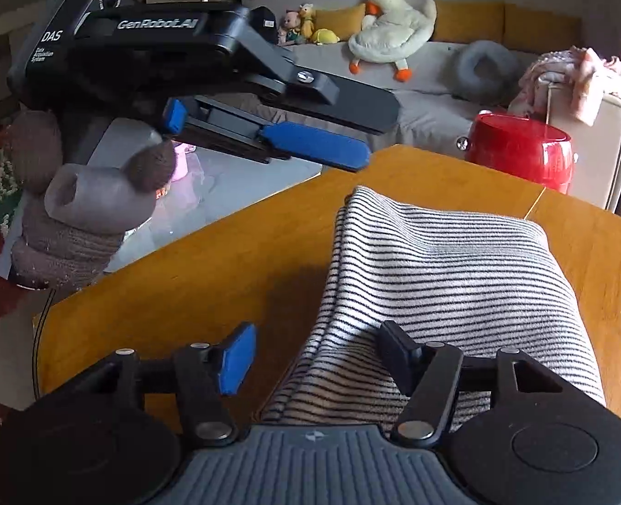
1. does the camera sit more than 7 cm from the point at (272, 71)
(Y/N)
Y
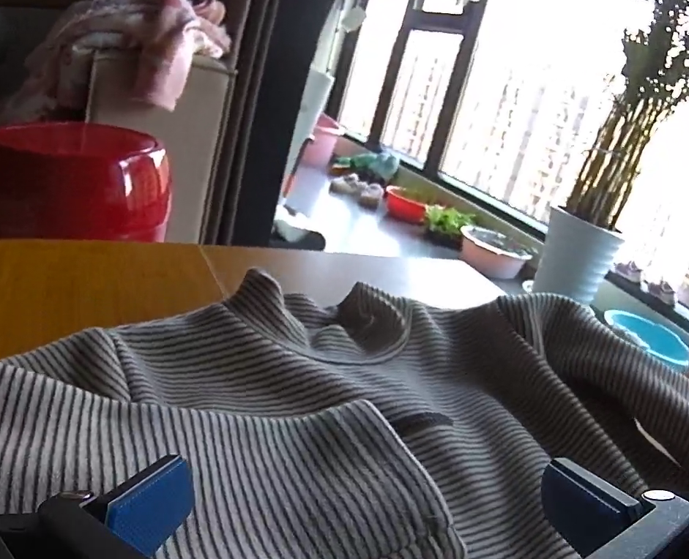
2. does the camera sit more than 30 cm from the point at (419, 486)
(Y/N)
N
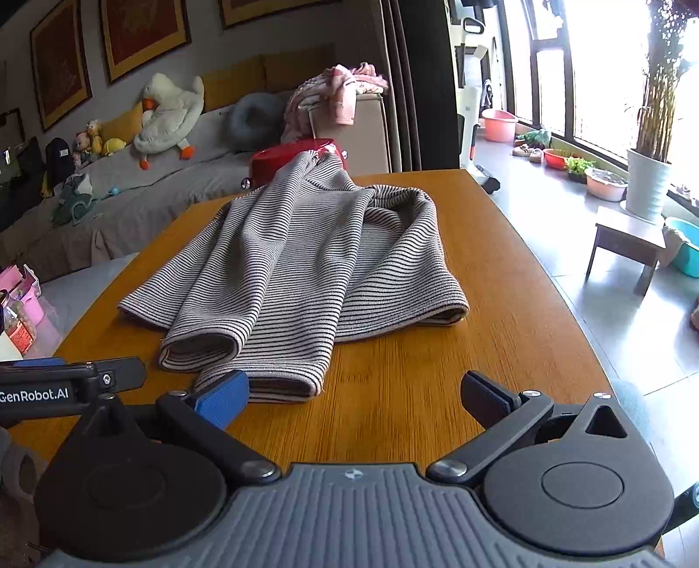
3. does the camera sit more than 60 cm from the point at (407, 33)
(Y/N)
Y
